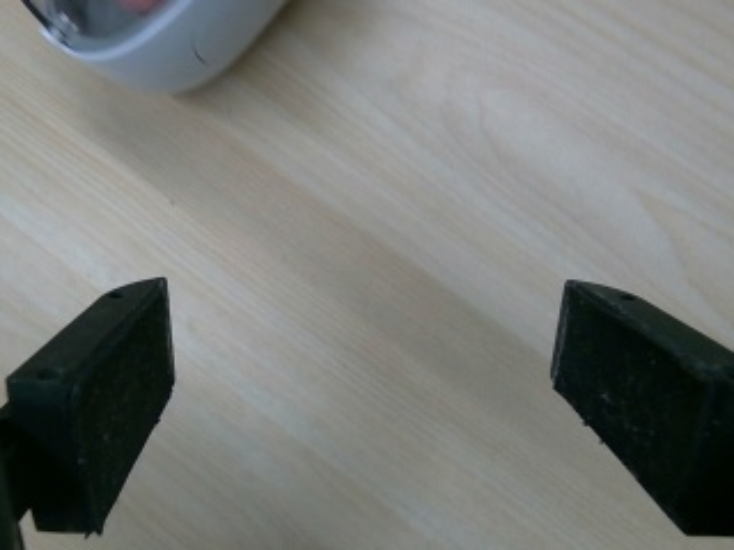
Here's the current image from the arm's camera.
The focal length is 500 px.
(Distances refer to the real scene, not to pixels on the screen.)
Going straight from the spot at pixel (37, 498) to the spot at pixel (122, 81) covers 12.9 centimetres.
Measured from the camera, the spot at pixel (72, 230) is 19.3 centimetres away.
Measured in 3D, the distance from the spot at pixel (544, 195) to the spot at pixel (72, 230) is 18.8 centimetres.
From the camera's viewpoint, the farther of the spot at pixel (608, 367) and the spot at pixel (191, 191) is the spot at pixel (191, 191).
The depth offset of the spot at pixel (544, 195) relative to the spot at pixel (122, 81) is 4.5 centimetres.
Depth comparison of the spot at pixel (35, 266) and the spot at pixel (37, 498): the farther is the spot at pixel (35, 266).
From the spot at pixel (35, 266) to the spot at pixel (191, 191) it is 7.4 centimetres.
